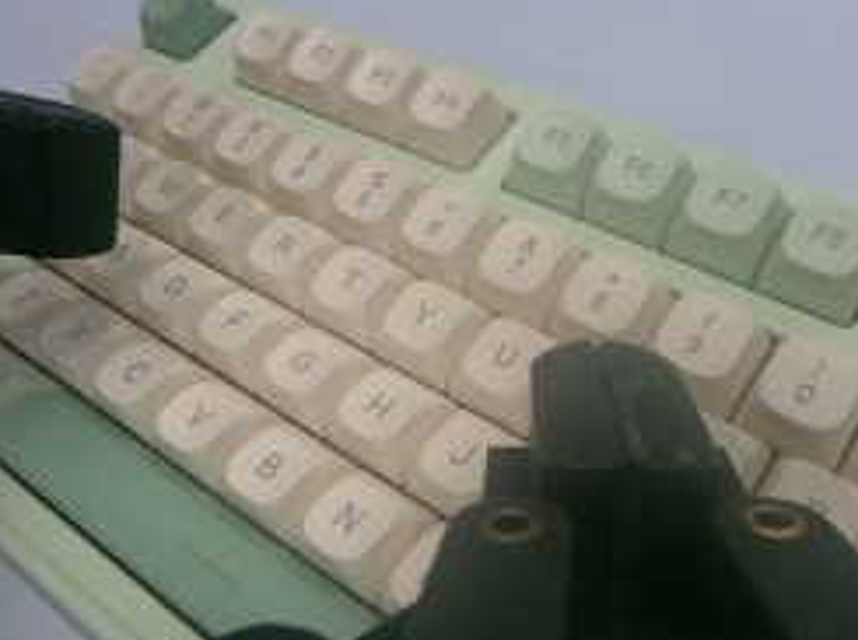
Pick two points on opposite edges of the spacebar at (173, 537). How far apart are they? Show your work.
Physical size ~ 1.7 cm
Endpoints: (144, 578), (206, 493)
Apparent size = sqrt((206 - 144)**2 + (578 - 493)**2) = 105 px
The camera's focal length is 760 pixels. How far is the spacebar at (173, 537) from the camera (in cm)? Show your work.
Depth = focal length * physical size / apparent size = 760 * 1.7 / 105 = 12.3 cm
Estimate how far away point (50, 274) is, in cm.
16.5
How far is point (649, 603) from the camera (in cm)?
7.8
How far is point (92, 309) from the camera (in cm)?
15.5
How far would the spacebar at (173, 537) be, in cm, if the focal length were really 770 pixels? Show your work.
Depth = focal length * physical size / apparent size = 770 * 1.7 / 105 = 12.5 cm
